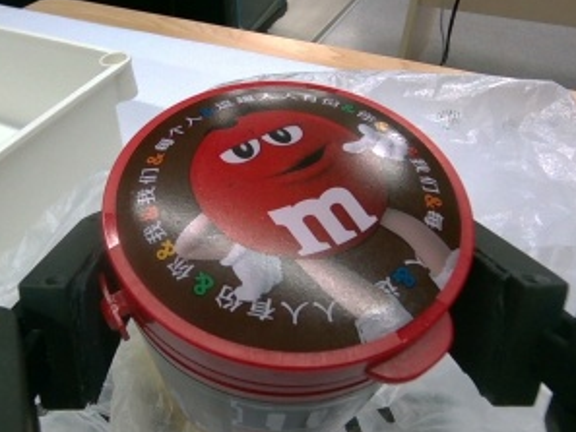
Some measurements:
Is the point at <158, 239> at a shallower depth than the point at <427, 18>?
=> Yes.
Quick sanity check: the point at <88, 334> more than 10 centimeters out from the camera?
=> No.
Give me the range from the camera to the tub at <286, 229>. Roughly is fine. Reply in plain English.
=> Estimated at 8 centimeters.
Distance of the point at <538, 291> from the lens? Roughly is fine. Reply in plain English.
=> The point at <538, 291> sits about 7 centimeters away.
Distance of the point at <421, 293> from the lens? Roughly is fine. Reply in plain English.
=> About 7 centimeters from the camera.
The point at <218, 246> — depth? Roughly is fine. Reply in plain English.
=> About 7 centimeters.
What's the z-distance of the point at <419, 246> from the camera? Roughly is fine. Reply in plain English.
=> The depth is 8 centimeters.
